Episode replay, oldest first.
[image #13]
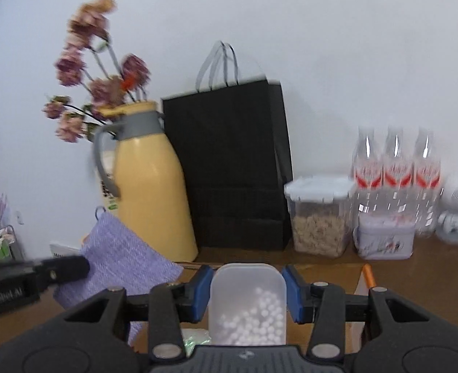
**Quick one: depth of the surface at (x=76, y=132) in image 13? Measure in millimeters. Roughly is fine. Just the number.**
550

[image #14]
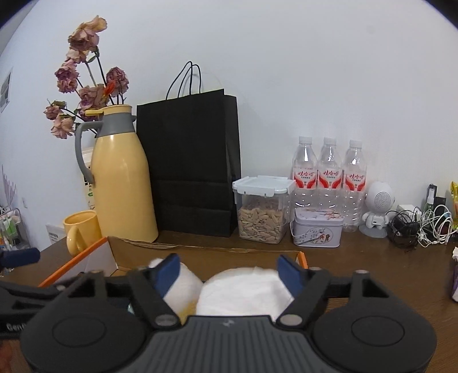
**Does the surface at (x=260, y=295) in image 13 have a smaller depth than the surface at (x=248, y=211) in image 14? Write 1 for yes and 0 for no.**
1

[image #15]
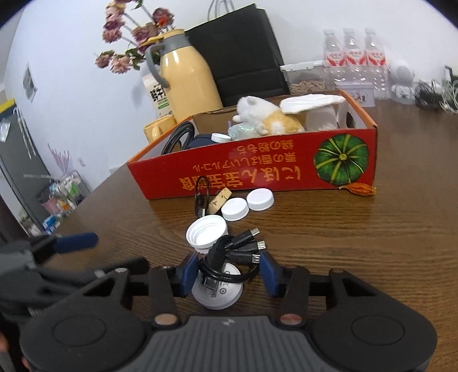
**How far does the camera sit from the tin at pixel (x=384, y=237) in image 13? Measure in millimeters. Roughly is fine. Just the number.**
408

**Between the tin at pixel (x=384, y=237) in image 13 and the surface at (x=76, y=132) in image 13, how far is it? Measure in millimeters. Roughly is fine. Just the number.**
674

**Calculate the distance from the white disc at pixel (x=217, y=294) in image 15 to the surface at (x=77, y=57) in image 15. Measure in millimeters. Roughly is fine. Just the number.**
1411

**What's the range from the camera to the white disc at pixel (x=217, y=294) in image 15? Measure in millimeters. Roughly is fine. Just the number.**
136

